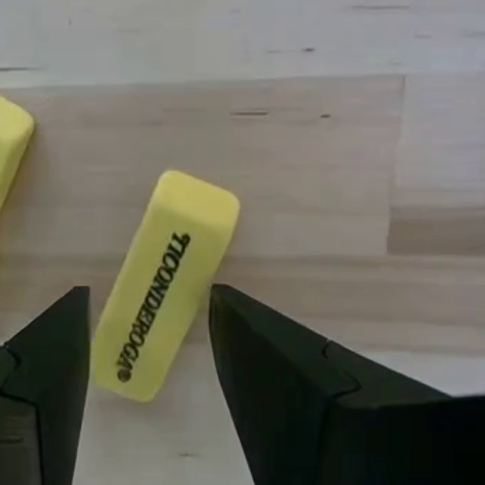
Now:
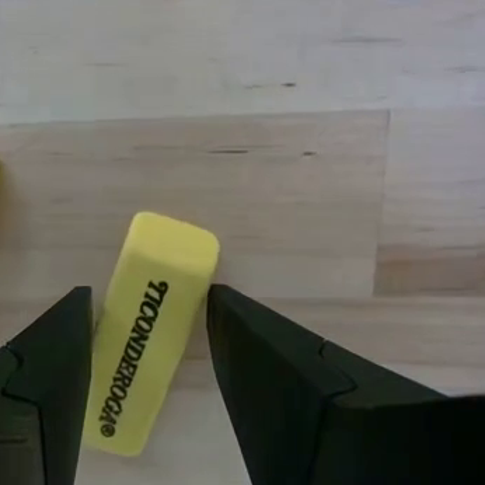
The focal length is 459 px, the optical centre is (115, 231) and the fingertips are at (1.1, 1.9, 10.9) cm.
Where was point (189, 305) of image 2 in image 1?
[209, 260]
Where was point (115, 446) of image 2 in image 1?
[130, 391]
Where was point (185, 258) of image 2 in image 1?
[207, 216]
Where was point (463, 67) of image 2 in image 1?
[473, 34]
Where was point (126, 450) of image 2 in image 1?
[141, 395]
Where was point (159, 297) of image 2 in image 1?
[181, 249]
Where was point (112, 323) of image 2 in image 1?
[135, 273]
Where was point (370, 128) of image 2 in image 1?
[386, 92]
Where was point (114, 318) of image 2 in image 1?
[136, 269]
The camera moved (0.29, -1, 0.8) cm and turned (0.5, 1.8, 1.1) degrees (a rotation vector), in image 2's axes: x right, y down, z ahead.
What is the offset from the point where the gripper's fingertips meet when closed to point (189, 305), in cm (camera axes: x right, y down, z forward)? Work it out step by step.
In image 1: (209, 260)
Lens distortion: small
Corrected for the turn = (209, 260) rotated by (-0.5, -1.8, -1.1) degrees = (195, 262)
Parallax in y = 262 − 305 = -43 px
Pixels from centre = 262 − 231 = 31 px
Depth = (focal length × move down − pixels from centre × move ahead) ÷ parallax = (459 × (-1) − 31 × 0.8) ÷ (-43) = (-459 − 24.8) ÷ (-43) = -483.8 ÷ (-43) = 11.3 cm
Right of the camera = (x − centre x) × depth ÷ focal length = (189 − 115) × 11.3 ÷ 459 = 1.8 cm
Down from the camera = (y − centre y) × depth ÷ focal length = (305 − 231) × 11.3 ÷ 459 = 1.8 cm
Offset = (right, down, depth) − fingertips = (1.8, 1.8, 11.3) − (1.1, 1.9, 10.9) = (0.7, -0.1, 0.4) cm
Is that point where the fingertips would close? yes
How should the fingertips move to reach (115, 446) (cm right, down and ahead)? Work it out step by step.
In image 1: (130, 391)
Lens distortion: small
Corrected for the turn = (130, 391) rotated by (-0.5, -1.8, -1.1) degrees = (119, 395)
Parallax in y = 395 − 446 = -51 px
Pixels from centre = 395 − 231 = 164 px
Depth = (focal length × move down − pixels from centre × move ahead) ÷ parallax = (459 × (-1) − 164 × 0.8) ÷ (-51) = (-459 − 131.2) ÷ (-51) = -590.2 ÷ (-51) = 11.6 cm
Right of the camera = (x − centre x) × depth ÷ focal length = (115 − 115) × 11.6 ÷ 459 = 0.0 cm
Down from the camera = (y − centre y) × depth ÷ focal length = (446 − 231) × 11.6 ÷ 459 = 5.4 cm
Offset = (right, down, depth) − fingertips = (0.0, 5.4, 11.6) − (1.1, 1.9, 10.9) = (-1.1, 3.5, 0.7) cm
Is that point where the fingertips would close? no
